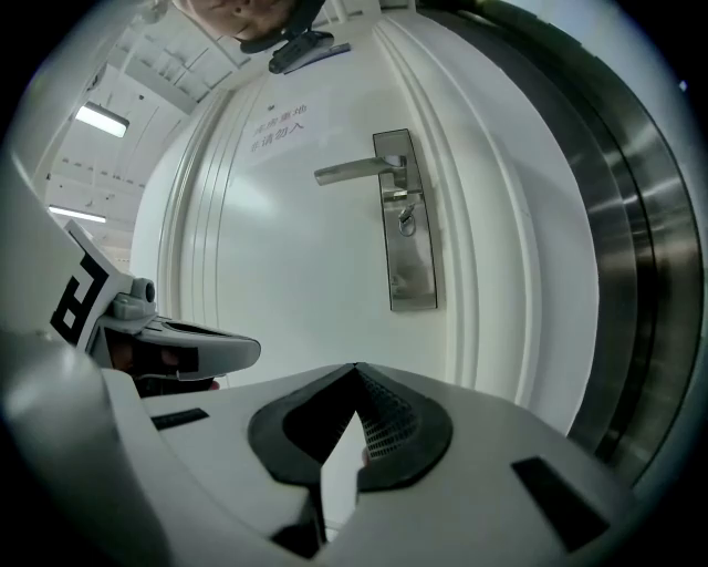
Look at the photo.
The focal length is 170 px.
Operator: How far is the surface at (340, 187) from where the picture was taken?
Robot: About 0.280 m
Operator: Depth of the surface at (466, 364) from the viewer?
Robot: About 0.189 m
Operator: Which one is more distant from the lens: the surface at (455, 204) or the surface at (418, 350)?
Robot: The surface at (418, 350)
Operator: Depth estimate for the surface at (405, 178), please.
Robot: About 0.217 m
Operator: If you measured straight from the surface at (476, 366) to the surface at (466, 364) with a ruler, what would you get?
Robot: About 0.014 m
